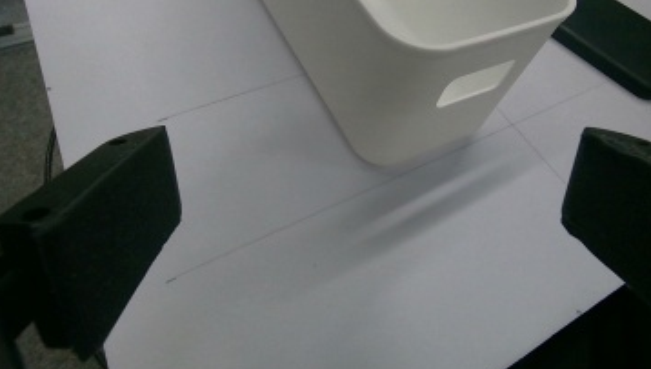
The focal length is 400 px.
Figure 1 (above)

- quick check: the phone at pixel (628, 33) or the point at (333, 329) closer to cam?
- That would be the point at (333, 329).
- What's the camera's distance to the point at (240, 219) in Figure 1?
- That's 8.1 inches.
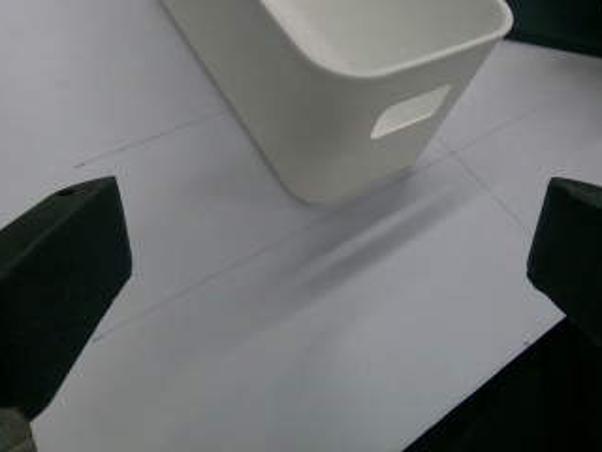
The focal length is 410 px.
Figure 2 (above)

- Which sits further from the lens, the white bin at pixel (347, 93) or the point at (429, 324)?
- I think the point at (429, 324).
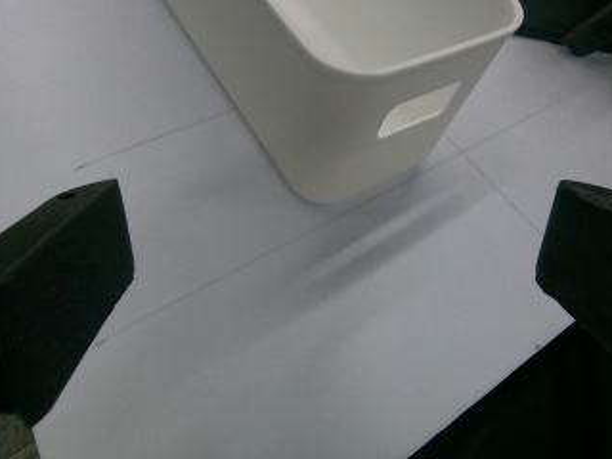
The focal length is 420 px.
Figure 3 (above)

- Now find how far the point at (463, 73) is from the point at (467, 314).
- Roughly 4.3 inches.
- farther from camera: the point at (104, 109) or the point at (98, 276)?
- Probably the point at (104, 109).
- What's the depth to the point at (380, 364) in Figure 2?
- That's 7.2 inches.
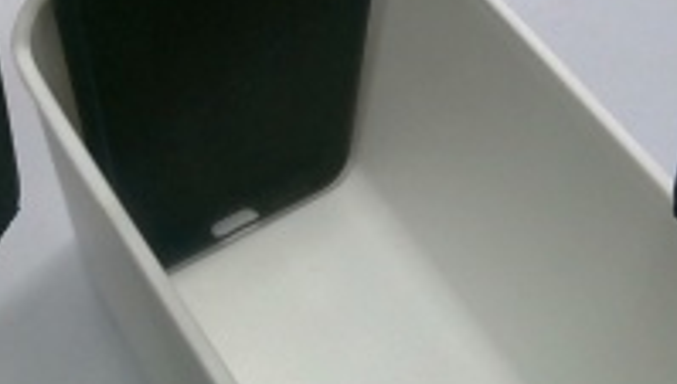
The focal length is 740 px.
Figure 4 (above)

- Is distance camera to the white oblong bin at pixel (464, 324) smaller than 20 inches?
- yes
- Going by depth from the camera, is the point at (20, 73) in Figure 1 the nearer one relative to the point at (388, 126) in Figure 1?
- no
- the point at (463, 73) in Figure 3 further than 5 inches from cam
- yes
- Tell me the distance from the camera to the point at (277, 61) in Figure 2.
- It's about 6.3 inches away.
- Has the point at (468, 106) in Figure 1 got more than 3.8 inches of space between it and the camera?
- yes
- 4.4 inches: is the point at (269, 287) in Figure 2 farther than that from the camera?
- yes
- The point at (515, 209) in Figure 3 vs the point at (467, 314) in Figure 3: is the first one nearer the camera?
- no
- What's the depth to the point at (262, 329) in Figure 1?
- 7.0 inches or so.
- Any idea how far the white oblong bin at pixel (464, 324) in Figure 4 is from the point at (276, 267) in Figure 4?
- It's about 2.2 inches.
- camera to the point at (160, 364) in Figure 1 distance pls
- About 6.7 inches.
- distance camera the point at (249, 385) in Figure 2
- 6.8 inches from the camera.
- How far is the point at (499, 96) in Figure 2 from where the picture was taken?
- 11.1 inches.
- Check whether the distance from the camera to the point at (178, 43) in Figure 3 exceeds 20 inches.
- no
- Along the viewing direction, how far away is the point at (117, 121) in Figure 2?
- About 9.3 inches from the camera.
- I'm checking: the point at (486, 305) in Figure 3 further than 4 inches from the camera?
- yes
